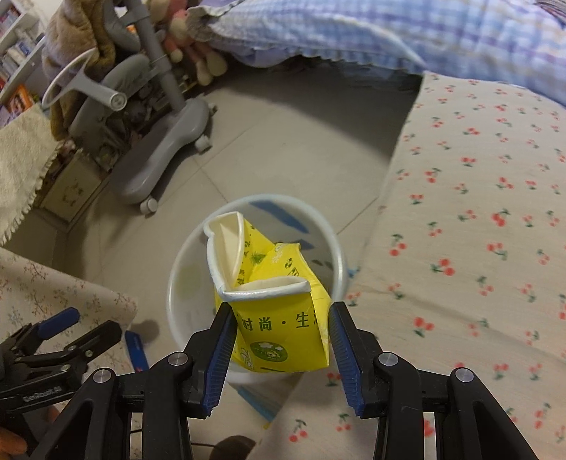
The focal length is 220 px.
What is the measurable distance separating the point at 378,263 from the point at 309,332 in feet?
0.38

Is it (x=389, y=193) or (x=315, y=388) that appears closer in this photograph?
(x=315, y=388)

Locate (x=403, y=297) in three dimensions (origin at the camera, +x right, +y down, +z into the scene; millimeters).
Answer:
(95, 49, 161)

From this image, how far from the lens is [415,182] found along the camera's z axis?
0.677 ft

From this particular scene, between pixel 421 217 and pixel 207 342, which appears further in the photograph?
pixel 421 217

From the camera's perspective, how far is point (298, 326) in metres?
0.10

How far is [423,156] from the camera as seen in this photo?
0.22 m

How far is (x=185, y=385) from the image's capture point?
0.06 metres

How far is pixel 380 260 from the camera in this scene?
0.19m

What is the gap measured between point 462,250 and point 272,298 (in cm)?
16.4

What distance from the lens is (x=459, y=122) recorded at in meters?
0.21

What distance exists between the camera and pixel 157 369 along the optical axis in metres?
0.06

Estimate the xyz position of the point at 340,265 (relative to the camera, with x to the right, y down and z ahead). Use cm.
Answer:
(5.4, 2.7, 20.5)

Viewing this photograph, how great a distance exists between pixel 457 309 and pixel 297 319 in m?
0.13

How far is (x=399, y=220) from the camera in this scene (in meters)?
0.20

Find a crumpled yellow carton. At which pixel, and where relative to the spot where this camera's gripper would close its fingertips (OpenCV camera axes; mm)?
(279,318), offset (-2, -1, -33)

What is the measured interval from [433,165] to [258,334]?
23.4 cm

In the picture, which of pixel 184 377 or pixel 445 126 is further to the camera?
pixel 445 126
